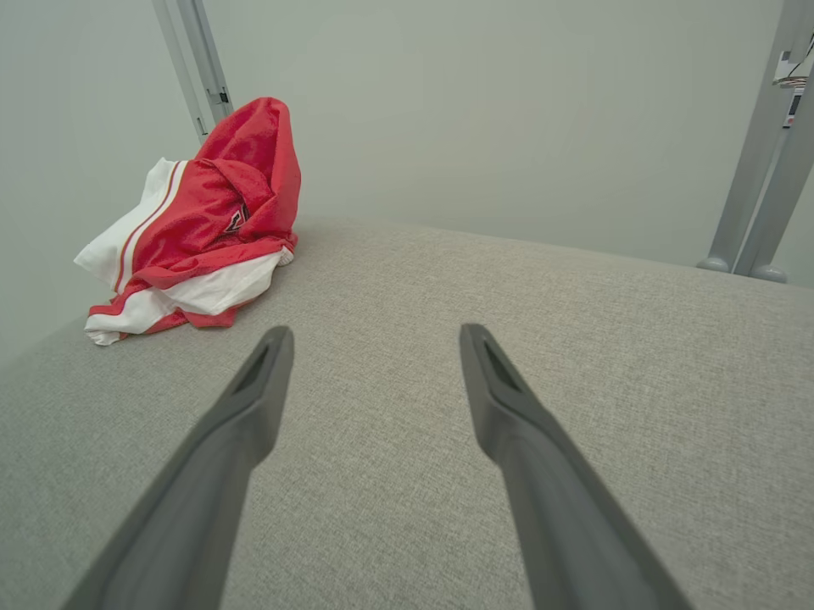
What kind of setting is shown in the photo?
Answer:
It is a plain work area with a grey textured surface, pale walls and metal posts.
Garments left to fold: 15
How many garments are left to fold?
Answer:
15 garments
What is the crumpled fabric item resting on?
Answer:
The grey textured surface
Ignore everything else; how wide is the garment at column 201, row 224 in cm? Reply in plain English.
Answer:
That'd be about 26.8 cm.
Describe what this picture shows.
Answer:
A crumpled red and white piece of fabric lies on a grey textured surface near pale walls, with two grey gripper fingers in the foreground.
